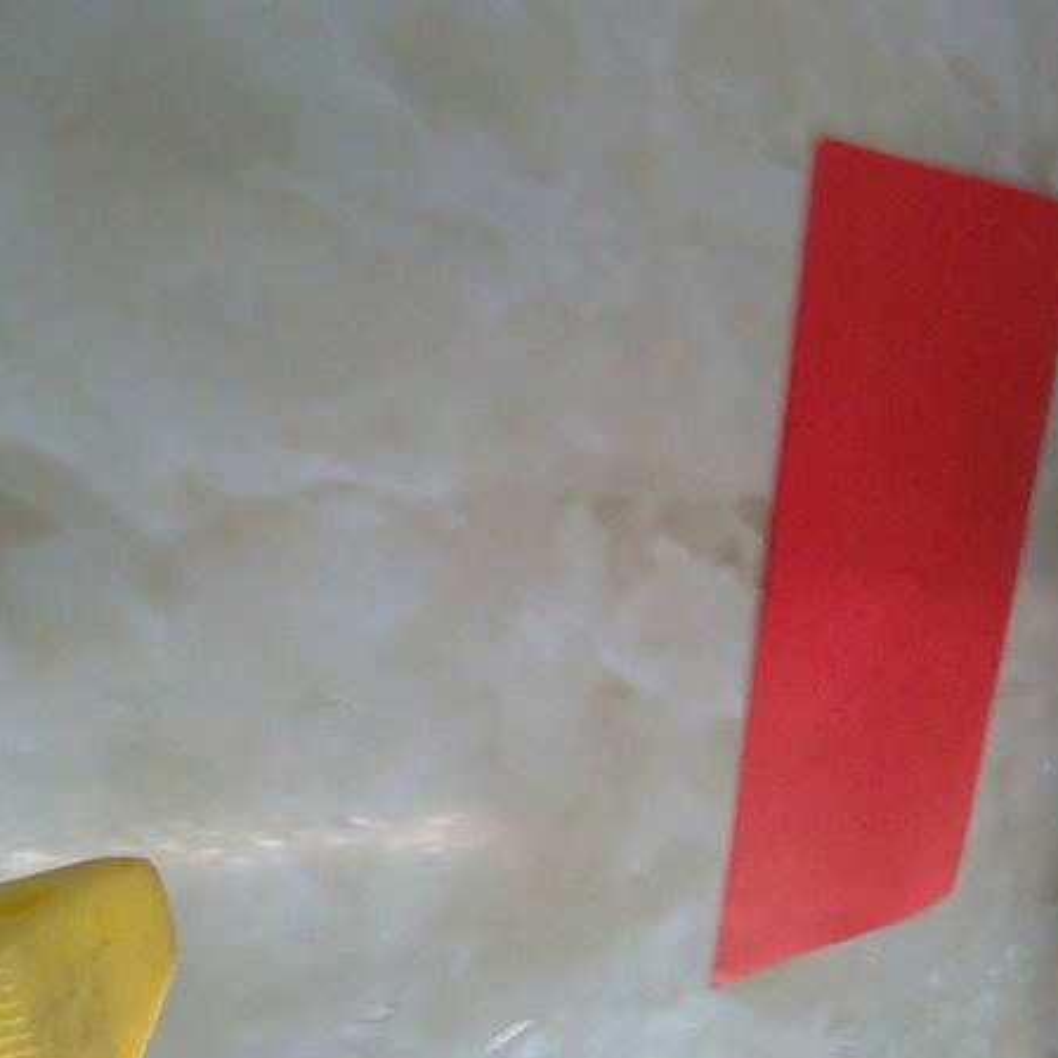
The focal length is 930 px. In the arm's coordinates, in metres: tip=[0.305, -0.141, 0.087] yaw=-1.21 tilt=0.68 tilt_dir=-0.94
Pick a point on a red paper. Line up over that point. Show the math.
Red paper: at (936, 272)
Spot straight below the gripper: (347, 682)
Offset right in the picture: about 0.142 m
Offset up in the picture: about 0.066 m
Picture right, in the arm's axes = (cos(yaw), sin(yaw)) = (cos(-1.21), sin(-1.21)) = (0.353, -0.936)
Picture up, in the arm's axes = (-sin(yaw), cos(yaw)) = (0.936, 0.353)
Move = offset right * picture right + offset up * picture up = 0.142 * (0.353, -0.936) + 0.066 * (0.936, 0.353) = (0.112, -0.110) m
New position = tip + move = (0.305, -0.141) + (0.112, -0.110) = (0.417, -0.251) m
Distance to move = sqrt(0.112^2 + (-0.110)^2) = 0.157 m
Lined up already (within 0.02 m)? 0.157 >= 0.02, so no
